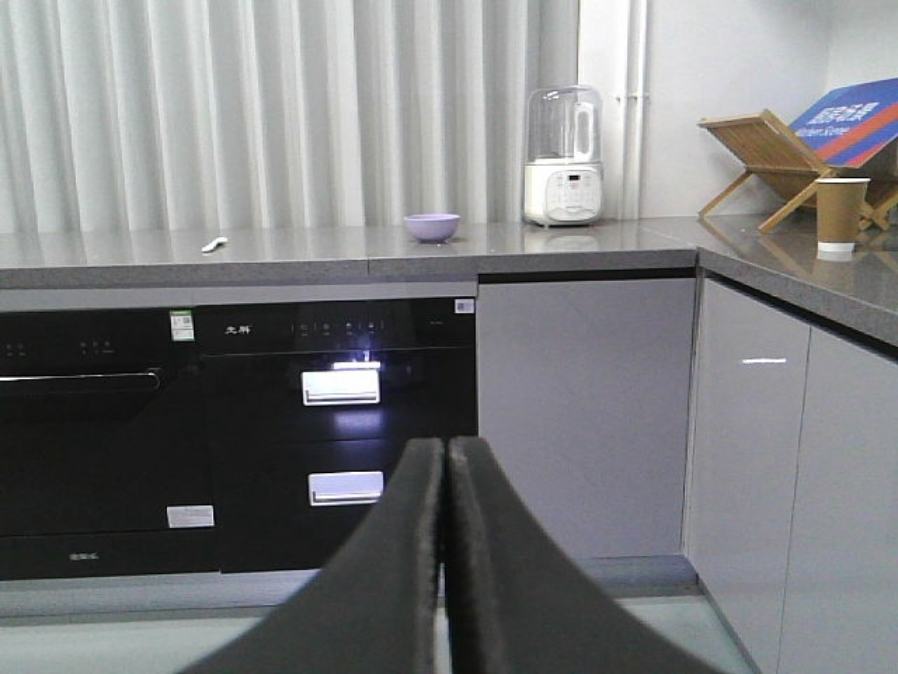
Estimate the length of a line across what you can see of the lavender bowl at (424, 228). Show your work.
Real size: about 11.6 cm
Endpoints: (406, 228), (456, 228)
Size in the image = 456 - 406 = 50 px
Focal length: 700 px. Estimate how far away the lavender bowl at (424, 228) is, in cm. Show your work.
Distance from the camera = focal length * real size / size in the image = 700 * 11.6 / 50 = 162.4 cm
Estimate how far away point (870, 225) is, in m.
1.59
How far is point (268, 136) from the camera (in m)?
1.98
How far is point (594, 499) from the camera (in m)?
1.58
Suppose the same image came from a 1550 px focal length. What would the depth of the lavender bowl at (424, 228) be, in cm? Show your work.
Distance from the camera = focal length * real size / size in the image = 1550 * 11.6 / 50 = 359.6 cm
